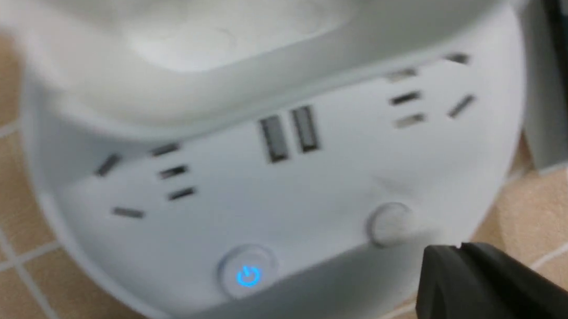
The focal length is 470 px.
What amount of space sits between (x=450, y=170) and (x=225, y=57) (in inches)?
2.76

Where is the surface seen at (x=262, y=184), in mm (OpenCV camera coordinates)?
(-6, 7, 126)

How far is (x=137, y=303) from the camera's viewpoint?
0.442ft

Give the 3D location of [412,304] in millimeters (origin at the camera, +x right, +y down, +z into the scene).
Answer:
(50, 57, 185)

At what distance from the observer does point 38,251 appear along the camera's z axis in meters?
0.155

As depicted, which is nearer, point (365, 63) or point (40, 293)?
point (365, 63)

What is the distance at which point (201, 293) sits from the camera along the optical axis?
0.134m

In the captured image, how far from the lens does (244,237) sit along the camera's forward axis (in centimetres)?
13.0

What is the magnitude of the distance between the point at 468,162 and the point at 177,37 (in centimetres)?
8.6

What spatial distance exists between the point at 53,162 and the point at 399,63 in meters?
0.092

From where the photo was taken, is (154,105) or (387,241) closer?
(154,105)

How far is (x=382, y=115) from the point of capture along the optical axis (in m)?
0.126

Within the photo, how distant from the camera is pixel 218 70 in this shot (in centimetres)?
11.5

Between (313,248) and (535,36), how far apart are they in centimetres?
9.7

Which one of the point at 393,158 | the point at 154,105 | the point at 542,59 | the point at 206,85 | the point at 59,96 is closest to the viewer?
the point at 59,96

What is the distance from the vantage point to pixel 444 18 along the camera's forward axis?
2.90 inches

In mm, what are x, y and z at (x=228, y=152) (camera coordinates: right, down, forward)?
(-14, -2, 122)

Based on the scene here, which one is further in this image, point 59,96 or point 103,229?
point 103,229

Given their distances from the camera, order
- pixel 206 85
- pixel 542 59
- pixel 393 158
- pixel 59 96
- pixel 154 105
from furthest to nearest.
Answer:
pixel 542 59, pixel 393 158, pixel 206 85, pixel 154 105, pixel 59 96

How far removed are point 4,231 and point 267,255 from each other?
3.45 inches

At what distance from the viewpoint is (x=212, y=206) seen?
0.412 feet

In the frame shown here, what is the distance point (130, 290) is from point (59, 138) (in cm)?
4.7

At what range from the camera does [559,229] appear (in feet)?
0.597
